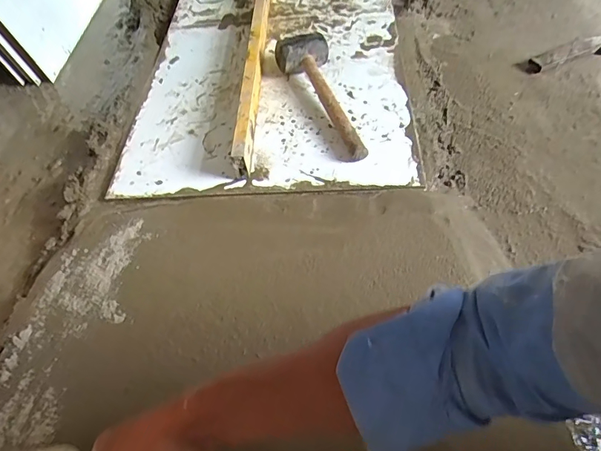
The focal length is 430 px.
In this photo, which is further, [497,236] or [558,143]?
[558,143]

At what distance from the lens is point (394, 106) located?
72.4 cm

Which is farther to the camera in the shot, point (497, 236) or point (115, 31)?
point (115, 31)

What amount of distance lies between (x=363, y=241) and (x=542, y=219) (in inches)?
10.28

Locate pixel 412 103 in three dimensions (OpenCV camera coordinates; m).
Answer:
(0.190, -0.206, 0.720)

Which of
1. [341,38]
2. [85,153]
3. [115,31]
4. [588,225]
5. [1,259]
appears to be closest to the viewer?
[588,225]

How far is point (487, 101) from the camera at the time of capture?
0.750 metres

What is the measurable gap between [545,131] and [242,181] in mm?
504

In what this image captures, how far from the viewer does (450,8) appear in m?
0.936

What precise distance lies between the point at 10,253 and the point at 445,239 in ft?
2.150

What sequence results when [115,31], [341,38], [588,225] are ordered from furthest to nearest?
1. [115,31]
2. [341,38]
3. [588,225]

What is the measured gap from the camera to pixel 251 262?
0.581 metres

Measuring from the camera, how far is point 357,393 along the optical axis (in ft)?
0.930

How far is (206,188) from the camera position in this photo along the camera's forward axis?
0.662m

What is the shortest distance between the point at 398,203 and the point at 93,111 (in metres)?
0.623

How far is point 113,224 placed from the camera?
2.105 ft

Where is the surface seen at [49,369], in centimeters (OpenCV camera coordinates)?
(-30.6, 17.6, 51.9)

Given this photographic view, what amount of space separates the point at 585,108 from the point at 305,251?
0.541m

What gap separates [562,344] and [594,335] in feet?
0.058

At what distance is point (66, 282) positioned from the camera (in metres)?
0.588

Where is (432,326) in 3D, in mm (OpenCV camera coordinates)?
(86, 66, 277)

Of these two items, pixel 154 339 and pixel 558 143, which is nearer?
pixel 154 339

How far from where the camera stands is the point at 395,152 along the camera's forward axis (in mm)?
660
